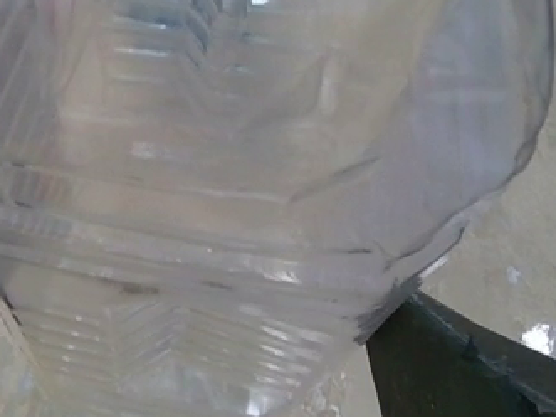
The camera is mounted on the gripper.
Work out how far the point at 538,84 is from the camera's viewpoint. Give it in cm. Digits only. 40.2
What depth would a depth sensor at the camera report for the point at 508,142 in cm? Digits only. 37.0
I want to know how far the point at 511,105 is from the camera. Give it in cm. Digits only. 38.7
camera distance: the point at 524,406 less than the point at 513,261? Yes
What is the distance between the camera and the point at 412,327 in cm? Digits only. 12.2
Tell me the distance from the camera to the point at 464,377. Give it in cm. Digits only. 10.0
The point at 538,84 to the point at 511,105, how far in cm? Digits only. 2.9
